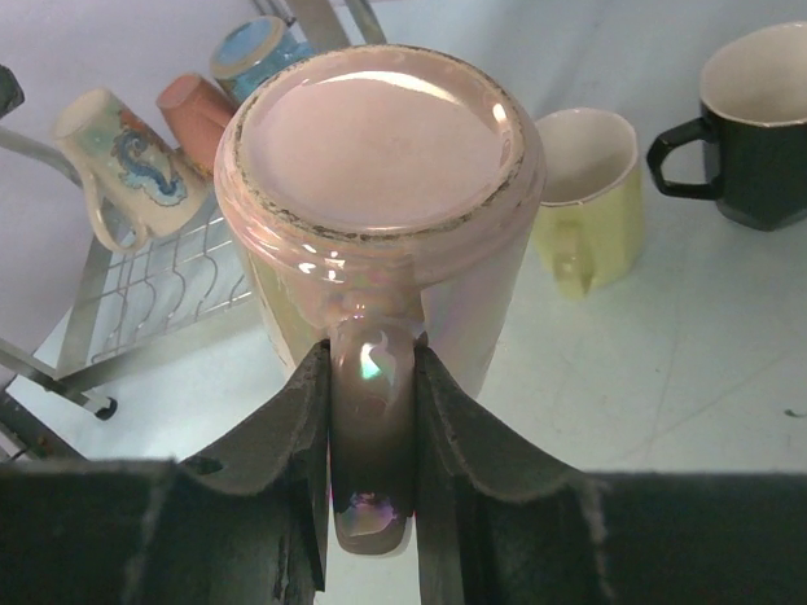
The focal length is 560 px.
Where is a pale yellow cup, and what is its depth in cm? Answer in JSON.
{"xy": [587, 228], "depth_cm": 33.9}
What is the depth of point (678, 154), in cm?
44.5
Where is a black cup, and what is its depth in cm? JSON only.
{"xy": [789, 79], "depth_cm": 32.9}
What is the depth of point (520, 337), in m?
0.418
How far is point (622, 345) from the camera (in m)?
0.381
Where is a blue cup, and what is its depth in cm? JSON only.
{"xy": [259, 48], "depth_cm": 50.2}
